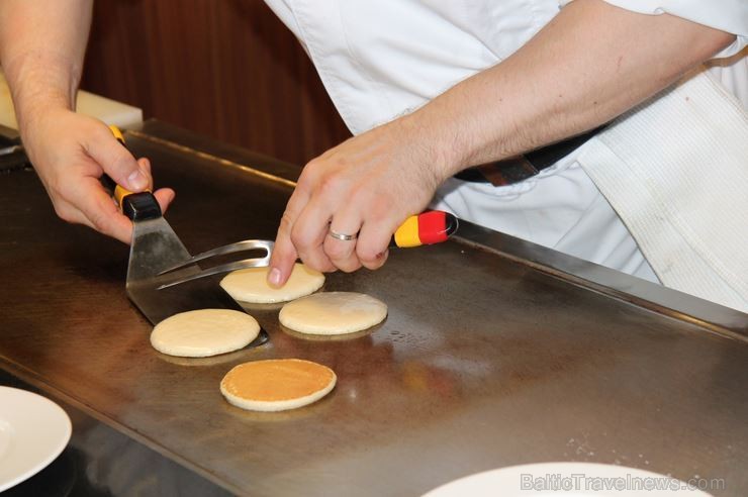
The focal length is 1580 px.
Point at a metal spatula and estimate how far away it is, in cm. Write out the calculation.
Position in the image: (159, 259)
Endpoints: (112, 127), (252, 343)
Apparent size = √((252 - 112)² + (343 - 127)²) = 257 px
Actual size ≈ 21.0 cm
Depth = focal length × actual size / apparent size = 1580 × 21.0 / 257 = 129.1 cm
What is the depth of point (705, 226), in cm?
132.5
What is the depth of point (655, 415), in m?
1.104
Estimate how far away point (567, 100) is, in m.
1.184
